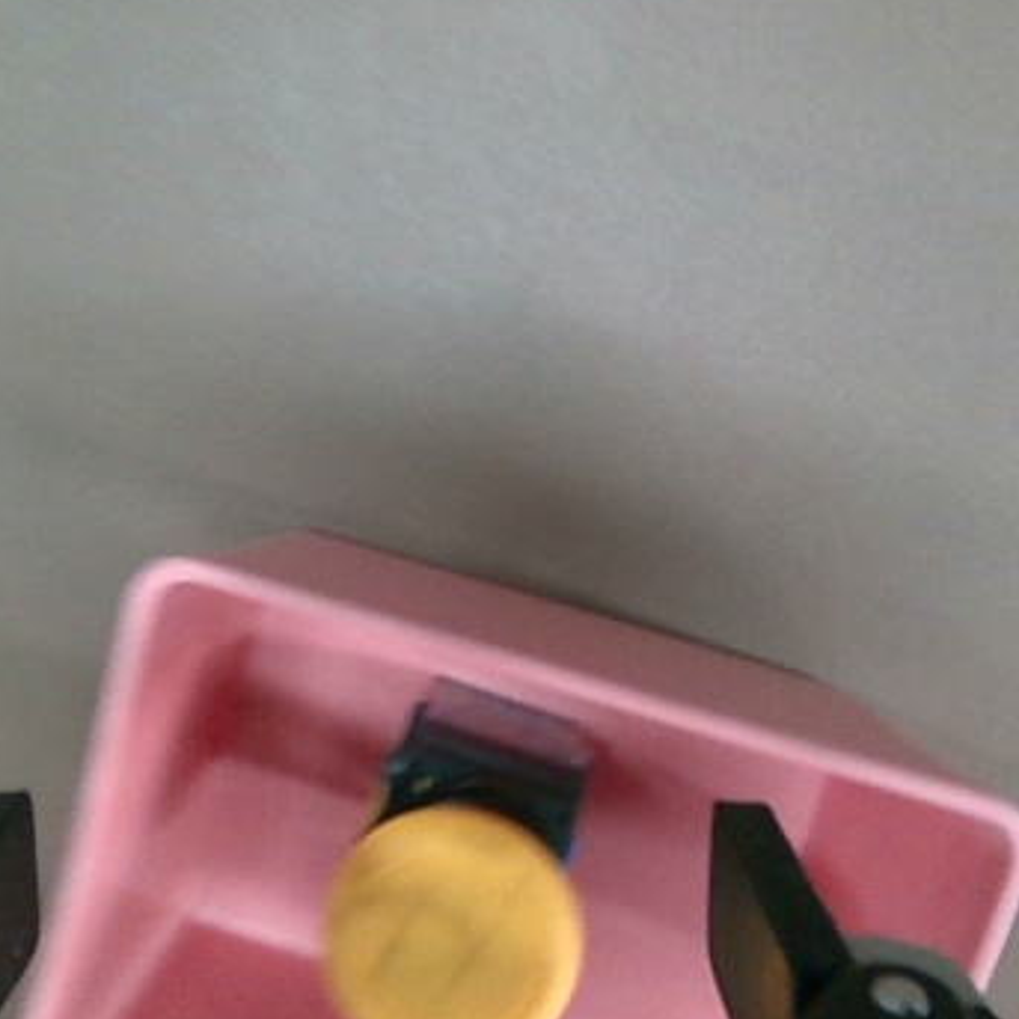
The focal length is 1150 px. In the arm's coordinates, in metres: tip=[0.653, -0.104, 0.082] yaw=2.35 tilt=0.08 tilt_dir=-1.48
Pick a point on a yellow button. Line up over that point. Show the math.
Yellow button: at (453, 937)
Going straight down, the gripper lands at: (424, 674)
Offset right in the image ≈ 0.010 m
Offset up in the image ≈ -0.018 m
Image right, in the arm's axes = (cos(yaw), sin(yaw)) = (cos(2.35), sin(2.35)) = (-0.703, 0.711)
Image up, in the arm's axes = (-sin(yaw), cos(yaw)) = (-0.711, -0.703)
Move = offset right × image right + offset up × image up = 0.010 × (-0.703, 0.711) + (-0.018) × (-0.711, -0.703) = (0.006, 0.020) m
Goal = tip + move = (0.653, -0.104) + (0.006, 0.020) = (0.659, -0.084) m
Length of the move = √(0.006² + 0.020²) = 0.021 m
Lined up already (within 0.02 m)? 0.021 ≥ 0.02, so no
